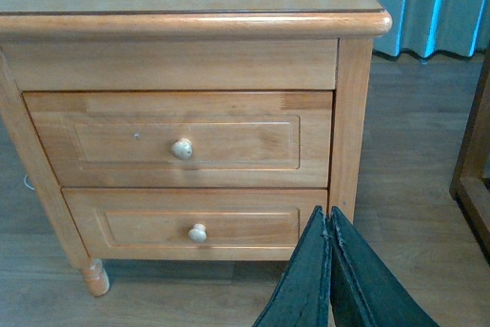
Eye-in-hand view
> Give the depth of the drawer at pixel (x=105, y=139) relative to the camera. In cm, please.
47.8
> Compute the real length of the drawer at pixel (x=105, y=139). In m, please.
0.367
